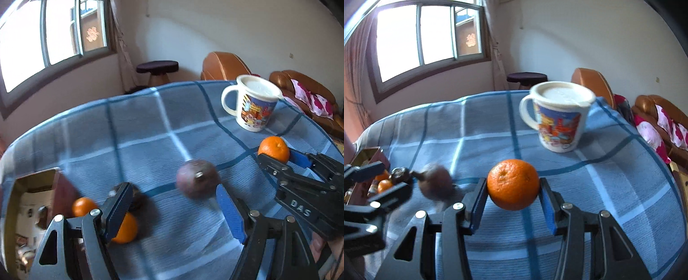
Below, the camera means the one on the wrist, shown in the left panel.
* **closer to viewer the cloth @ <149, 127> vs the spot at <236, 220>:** the spot at <236, 220>
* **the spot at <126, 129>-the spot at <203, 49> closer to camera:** the spot at <126, 129>
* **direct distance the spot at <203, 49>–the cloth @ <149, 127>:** 2252mm
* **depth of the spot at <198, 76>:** 2212mm
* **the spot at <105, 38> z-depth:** 1480mm
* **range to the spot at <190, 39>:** 1789mm
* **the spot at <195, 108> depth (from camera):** 281mm
